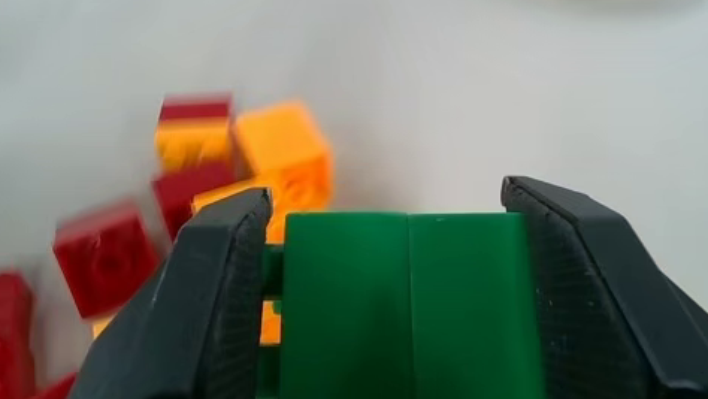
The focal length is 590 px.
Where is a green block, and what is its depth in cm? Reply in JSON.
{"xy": [411, 320], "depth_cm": 8.5}
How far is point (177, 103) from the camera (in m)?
0.254
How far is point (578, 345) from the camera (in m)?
0.072
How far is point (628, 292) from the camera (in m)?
0.065
